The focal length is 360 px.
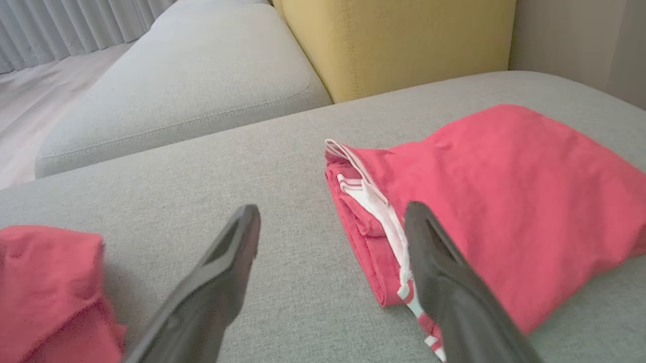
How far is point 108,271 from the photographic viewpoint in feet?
0.896

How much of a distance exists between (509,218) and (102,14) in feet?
13.219

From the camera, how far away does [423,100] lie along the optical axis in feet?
1.451

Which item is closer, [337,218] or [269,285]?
[269,285]

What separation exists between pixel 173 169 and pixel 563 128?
1.218 ft

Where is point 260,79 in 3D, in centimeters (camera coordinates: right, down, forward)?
(-12.0, -19.6, 69.3)

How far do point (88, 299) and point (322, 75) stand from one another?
24.73 inches

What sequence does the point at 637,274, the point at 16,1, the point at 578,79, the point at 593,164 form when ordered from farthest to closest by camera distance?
the point at 16,1
the point at 578,79
the point at 593,164
the point at 637,274

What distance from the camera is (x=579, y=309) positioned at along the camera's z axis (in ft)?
0.645

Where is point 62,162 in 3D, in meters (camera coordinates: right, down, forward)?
(-0.450, -0.033, 0.619)

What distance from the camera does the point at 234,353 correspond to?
20.8 centimetres

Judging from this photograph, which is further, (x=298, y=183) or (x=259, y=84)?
(x=259, y=84)

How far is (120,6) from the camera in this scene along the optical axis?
328.8cm

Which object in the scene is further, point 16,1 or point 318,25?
point 16,1

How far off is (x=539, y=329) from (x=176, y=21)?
1594 millimetres

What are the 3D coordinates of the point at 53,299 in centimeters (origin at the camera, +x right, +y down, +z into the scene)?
(-14.2, 6.2, 18.7)

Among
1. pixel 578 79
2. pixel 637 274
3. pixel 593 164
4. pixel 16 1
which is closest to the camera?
pixel 637 274

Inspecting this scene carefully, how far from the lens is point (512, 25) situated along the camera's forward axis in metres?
0.599

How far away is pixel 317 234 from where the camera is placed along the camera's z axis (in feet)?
0.880

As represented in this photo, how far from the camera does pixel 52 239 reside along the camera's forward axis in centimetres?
21.5

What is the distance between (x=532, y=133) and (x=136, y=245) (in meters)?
0.328

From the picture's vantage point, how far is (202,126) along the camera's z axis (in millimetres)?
632

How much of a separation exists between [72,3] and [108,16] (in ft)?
0.983
